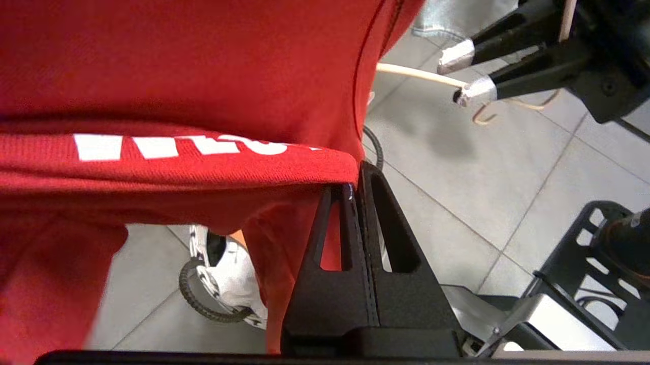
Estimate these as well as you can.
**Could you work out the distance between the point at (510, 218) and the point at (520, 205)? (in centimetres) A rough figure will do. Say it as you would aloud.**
seven centimetres

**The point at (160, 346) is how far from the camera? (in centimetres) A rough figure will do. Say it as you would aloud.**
eighty centimetres

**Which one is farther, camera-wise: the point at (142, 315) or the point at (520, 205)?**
the point at (520, 205)

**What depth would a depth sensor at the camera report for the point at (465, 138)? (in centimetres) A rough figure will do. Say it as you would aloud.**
one hundred seventeen centimetres

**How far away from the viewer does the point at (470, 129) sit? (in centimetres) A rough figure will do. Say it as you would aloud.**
one hundred twenty centimetres

